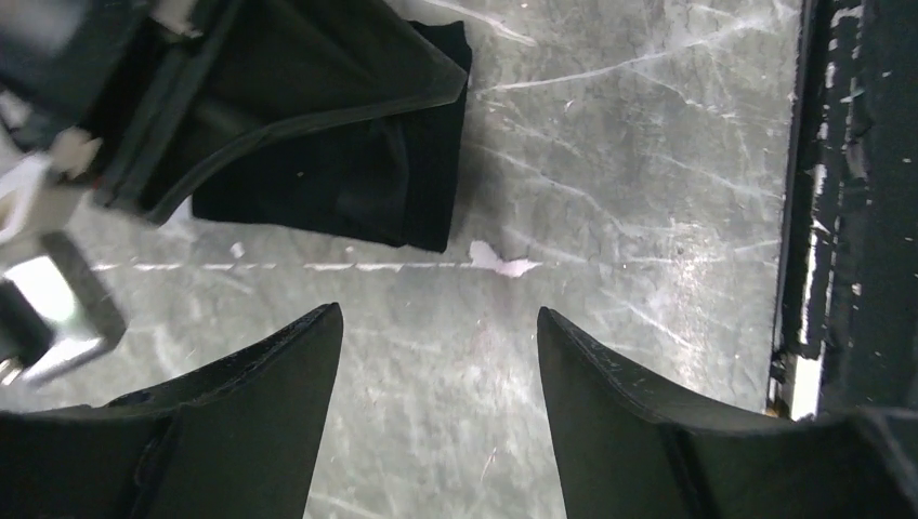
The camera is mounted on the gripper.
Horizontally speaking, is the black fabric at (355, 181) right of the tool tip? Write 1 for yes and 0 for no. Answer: 0
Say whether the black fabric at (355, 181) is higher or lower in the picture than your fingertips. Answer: higher
